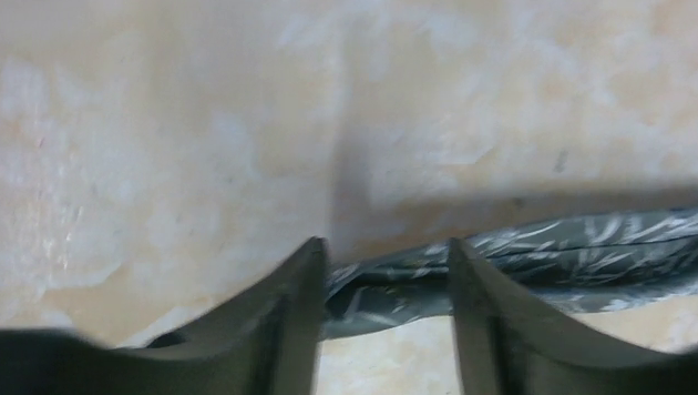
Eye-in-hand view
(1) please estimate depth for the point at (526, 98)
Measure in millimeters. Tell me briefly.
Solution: Maybe 190 mm.
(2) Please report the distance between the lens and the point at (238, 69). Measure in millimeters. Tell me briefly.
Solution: 169 mm from the camera.
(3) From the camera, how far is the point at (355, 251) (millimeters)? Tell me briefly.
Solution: Roughly 194 mm.
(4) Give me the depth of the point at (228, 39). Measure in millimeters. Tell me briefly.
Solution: 166 mm, roughly.
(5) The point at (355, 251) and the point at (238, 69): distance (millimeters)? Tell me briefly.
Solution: Looks like 82 mm.
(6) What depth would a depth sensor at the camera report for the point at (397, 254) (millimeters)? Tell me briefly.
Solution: Depth: 191 mm.
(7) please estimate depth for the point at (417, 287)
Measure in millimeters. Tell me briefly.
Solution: It's roughly 183 mm from the lens.
